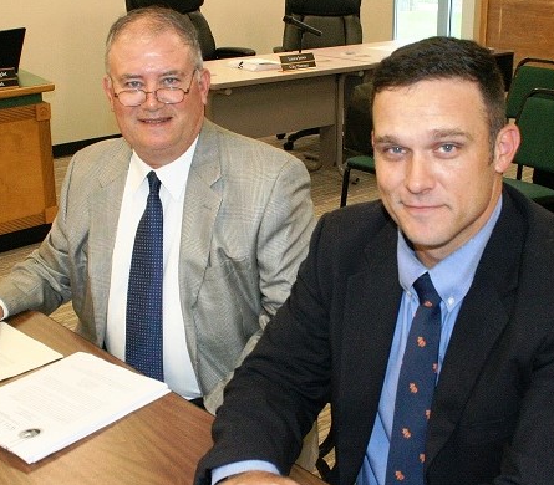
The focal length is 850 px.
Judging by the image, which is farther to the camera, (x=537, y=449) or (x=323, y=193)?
(x=323, y=193)

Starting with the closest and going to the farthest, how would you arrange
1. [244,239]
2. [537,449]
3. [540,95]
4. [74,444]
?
[537,449]
[74,444]
[244,239]
[540,95]

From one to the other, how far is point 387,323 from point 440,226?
0.21 metres

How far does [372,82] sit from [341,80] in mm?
4493

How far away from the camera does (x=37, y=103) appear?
4.40m

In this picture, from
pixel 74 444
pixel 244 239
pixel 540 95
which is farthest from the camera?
pixel 540 95

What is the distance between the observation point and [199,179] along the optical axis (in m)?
1.93

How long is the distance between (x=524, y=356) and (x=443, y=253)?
219 millimetres

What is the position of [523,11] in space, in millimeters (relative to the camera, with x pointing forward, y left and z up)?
(8245, -2377, 2227)

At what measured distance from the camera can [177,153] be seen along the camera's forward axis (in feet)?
6.39

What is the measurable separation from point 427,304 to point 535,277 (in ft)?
0.57

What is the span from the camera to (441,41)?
1.26m

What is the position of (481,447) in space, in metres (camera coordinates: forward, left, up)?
(1.26, -0.30, -0.30)

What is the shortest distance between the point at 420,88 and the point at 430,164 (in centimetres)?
11

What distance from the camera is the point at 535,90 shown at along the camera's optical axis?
158 inches

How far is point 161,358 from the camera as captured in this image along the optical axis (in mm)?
1914

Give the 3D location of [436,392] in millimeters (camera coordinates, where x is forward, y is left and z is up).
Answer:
(1276, -239, -225)

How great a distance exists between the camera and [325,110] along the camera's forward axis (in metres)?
5.79

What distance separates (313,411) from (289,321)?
168 mm

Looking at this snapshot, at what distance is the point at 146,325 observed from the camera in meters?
1.90

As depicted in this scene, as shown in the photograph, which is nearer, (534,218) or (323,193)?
(534,218)

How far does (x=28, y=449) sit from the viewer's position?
4.39 ft

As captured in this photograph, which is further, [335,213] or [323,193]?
[323,193]
